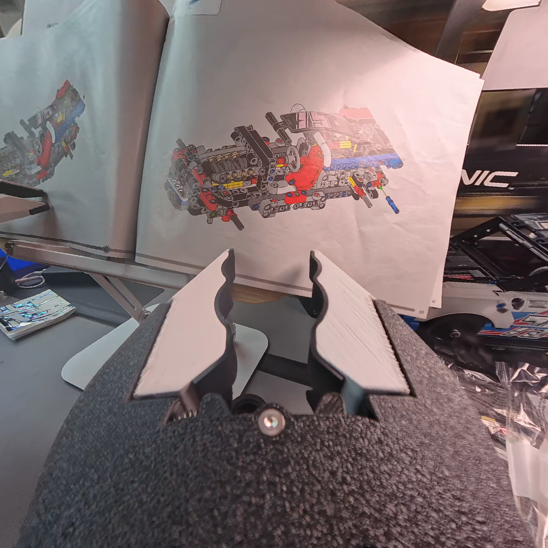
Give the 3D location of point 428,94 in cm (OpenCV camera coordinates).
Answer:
(11.6, -13.5, 17.3)

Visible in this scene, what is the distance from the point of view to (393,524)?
0.039m

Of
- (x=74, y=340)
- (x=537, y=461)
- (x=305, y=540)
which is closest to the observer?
(x=305, y=540)

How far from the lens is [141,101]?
168mm

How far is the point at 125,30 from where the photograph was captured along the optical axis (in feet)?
0.524

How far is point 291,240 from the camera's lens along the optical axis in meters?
0.156

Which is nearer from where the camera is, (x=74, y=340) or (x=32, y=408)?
(x=32, y=408)

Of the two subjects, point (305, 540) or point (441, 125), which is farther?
point (441, 125)

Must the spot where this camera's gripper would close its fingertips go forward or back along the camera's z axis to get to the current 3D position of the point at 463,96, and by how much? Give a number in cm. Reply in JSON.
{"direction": "forward", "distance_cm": 2.8}

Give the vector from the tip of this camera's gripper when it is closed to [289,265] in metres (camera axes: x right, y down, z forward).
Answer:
(0.010, 0.008, 0.005)

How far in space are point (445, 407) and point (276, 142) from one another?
0.158 meters

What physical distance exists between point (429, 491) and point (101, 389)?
7.8 cm

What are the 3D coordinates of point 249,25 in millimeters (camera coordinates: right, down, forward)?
(-16, -163, 150)

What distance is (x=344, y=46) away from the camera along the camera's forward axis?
0.155 meters

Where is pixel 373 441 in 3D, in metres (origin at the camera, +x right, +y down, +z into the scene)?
(0.021, 0.035, 0.049)

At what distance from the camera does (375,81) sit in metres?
0.162

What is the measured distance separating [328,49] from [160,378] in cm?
21.2

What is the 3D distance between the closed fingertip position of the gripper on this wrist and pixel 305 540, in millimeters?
129

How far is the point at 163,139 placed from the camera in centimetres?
16.3

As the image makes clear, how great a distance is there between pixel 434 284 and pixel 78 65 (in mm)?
325

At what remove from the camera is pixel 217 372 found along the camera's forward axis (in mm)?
68

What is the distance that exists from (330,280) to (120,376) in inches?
3.32

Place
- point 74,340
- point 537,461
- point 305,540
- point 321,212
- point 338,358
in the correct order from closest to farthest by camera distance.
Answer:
point 305,540, point 338,358, point 321,212, point 537,461, point 74,340

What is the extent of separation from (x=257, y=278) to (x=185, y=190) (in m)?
0.078

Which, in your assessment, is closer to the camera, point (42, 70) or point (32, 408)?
point (42, 70)

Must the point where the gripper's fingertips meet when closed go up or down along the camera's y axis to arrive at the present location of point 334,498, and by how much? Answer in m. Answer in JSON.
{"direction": "down", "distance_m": 0.055}

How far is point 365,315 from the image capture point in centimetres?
8.6
